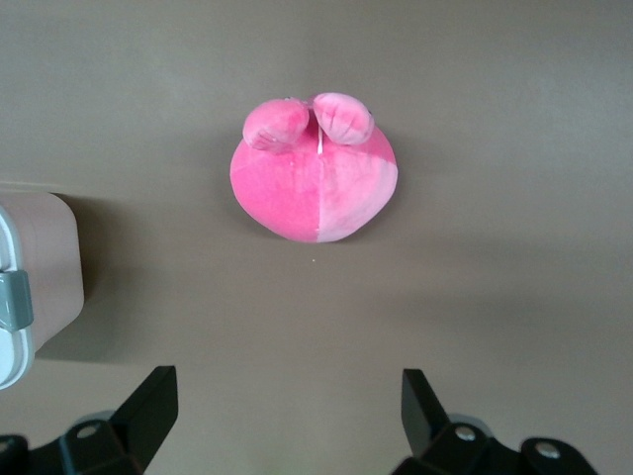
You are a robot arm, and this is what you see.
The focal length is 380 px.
Which side should I shove the box at pixel (44, 262) from, right or left, so it slides out of the frame across the closer side edge? Answer: Right.
If this image were split down the middle into two tiles, which tile would hold the part of the box at pixel (44, 262), right or left? Answer: Left.
